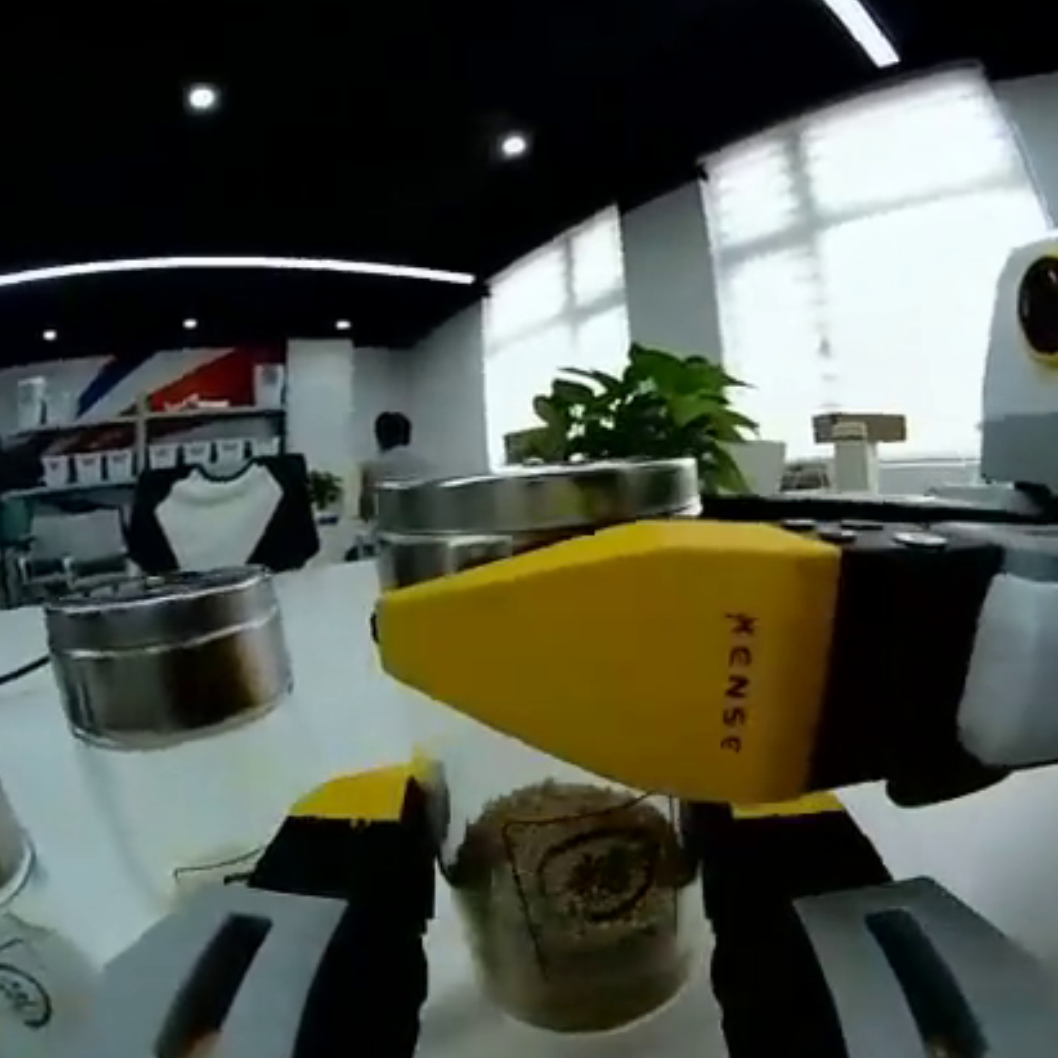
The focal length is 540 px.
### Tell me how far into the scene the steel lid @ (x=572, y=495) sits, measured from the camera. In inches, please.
2.6 inches

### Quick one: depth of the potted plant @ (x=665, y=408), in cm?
82.5 centimetres

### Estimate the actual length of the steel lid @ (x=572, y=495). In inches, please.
1.8 inches

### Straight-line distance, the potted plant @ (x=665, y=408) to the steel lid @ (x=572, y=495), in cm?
79.4 centimetres

